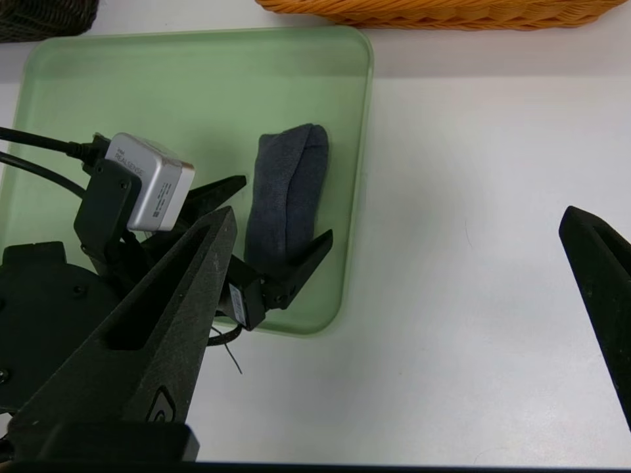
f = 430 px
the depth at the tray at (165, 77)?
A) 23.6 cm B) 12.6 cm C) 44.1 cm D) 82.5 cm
C

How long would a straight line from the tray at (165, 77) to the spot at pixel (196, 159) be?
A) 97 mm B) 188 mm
A

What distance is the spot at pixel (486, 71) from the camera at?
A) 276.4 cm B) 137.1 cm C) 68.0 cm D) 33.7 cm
D

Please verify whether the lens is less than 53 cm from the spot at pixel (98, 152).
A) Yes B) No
A

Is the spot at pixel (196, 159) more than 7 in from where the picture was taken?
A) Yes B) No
A

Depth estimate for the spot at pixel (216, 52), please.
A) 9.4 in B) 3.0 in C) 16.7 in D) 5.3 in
C

